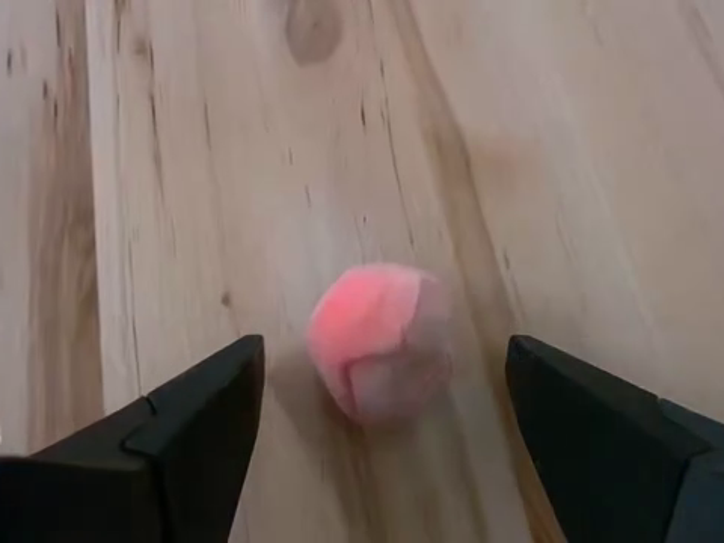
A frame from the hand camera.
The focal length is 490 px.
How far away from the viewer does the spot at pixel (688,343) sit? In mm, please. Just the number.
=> 117
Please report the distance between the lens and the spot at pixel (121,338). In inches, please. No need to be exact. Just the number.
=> 4
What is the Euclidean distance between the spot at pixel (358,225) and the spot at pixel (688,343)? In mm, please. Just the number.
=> 84
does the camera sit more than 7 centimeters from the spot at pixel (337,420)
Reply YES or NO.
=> YES
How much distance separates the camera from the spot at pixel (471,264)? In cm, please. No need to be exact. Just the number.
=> 12
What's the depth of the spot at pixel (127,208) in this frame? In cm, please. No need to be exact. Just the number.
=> 12
